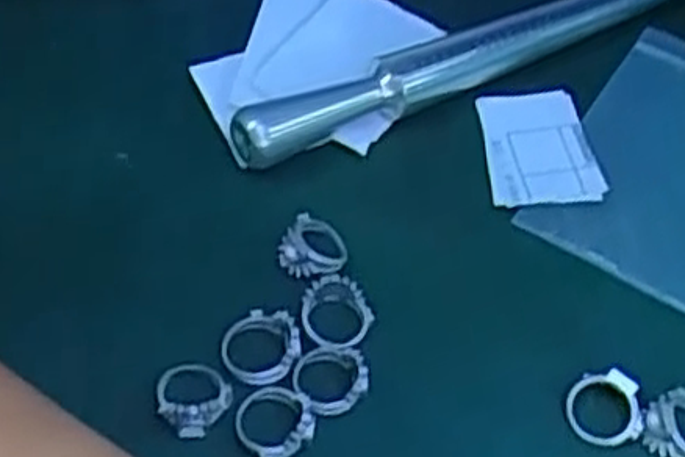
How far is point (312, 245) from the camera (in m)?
0.336
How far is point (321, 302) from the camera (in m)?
0.322
